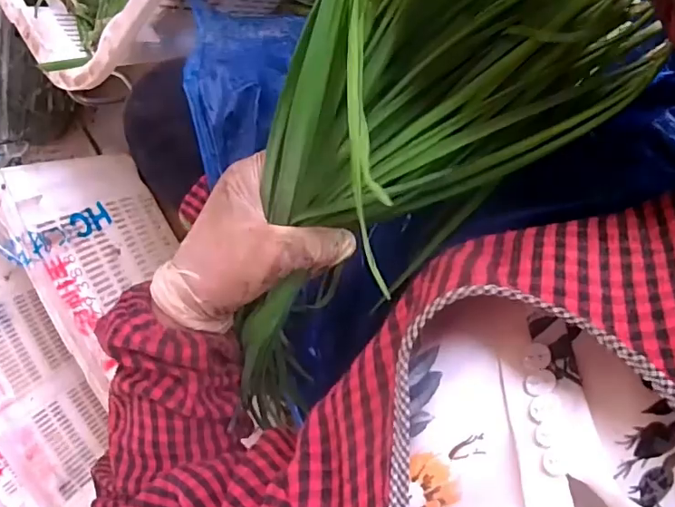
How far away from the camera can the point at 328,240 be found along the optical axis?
12.55 inches

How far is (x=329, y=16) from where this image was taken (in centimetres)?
24.8

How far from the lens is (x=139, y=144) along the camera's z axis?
44.4 centimetres

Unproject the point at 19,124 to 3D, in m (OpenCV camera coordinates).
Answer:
(-0.620, -0.226, 0.916)

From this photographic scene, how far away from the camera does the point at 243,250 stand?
1.001 ft

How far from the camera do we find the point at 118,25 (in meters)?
0.512

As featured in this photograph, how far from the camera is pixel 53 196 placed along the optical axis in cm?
78.4

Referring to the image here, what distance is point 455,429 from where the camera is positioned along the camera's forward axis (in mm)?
213

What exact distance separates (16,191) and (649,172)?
77.2cm

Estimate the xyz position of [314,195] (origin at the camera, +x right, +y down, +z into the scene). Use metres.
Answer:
(-0.013, -0.032, 0.304)

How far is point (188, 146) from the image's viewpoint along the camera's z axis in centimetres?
43.5

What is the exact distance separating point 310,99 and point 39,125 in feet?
3.005

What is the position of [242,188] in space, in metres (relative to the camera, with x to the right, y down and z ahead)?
(-0.055, -0.036, 0.314)

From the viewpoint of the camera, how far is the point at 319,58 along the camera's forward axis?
0.260 m
